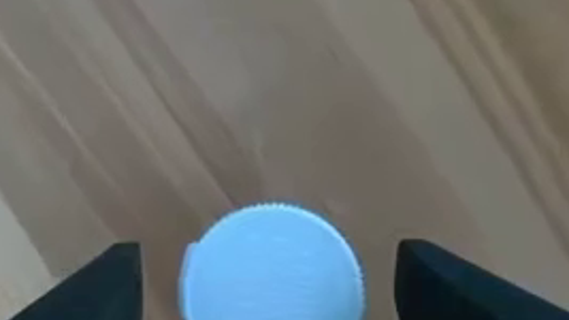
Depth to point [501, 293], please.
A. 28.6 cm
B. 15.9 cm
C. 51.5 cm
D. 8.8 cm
D. 8.8 cm
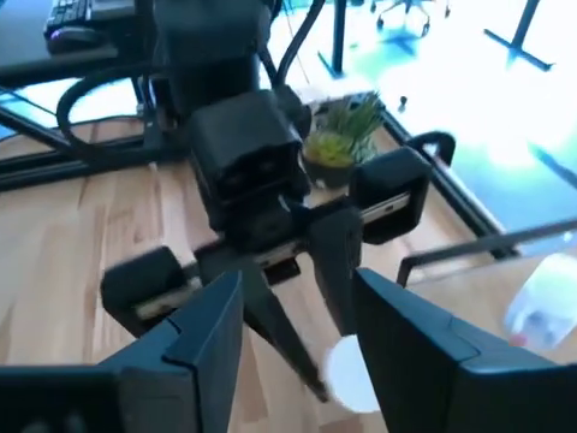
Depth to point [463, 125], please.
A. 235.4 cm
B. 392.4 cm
A. 235.4 cm
